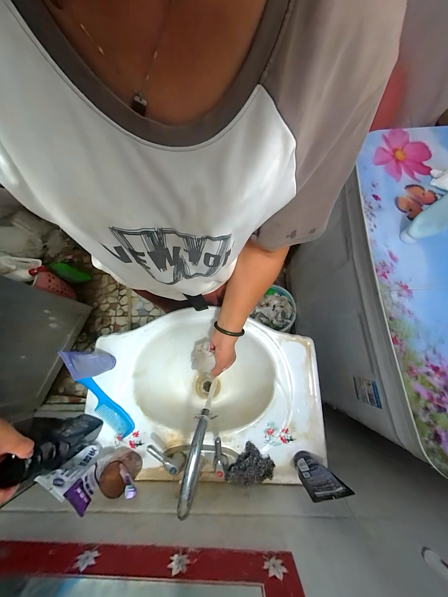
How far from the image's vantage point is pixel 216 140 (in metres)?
0.174

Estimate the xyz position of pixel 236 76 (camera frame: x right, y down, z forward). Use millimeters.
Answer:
(9, -158, 151)

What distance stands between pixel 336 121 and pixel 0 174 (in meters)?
0.285

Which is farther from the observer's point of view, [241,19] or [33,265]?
[33,265]

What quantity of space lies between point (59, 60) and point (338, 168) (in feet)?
0.834

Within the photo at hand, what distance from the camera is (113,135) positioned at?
0.521 ft

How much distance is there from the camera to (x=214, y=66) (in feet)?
0.481

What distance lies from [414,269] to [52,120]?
66.2 centimetres

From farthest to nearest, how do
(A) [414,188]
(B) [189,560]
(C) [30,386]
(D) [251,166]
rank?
(C) [30,386], (A) [414,188], (B) [189,560], (D) [251,166]

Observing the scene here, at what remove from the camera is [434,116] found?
90.3 cm

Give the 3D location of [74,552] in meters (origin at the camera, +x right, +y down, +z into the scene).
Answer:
(-0.227, 0.386, 0.322)

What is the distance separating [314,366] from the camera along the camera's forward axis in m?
0.573

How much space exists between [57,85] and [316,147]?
199 mm

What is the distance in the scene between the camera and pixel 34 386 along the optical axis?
45.69 inches

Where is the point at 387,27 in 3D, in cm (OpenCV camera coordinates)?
(11.3, -18.7, 14.6)

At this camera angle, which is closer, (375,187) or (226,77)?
(226,77)

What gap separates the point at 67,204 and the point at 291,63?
0.208 metres

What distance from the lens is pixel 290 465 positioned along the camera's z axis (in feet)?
1.666

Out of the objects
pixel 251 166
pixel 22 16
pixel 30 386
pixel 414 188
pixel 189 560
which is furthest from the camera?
pixel 30 386

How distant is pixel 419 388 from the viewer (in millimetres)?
430

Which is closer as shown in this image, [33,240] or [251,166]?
[251,166]

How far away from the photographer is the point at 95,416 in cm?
54.0

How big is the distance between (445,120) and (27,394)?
218.5 centimetres
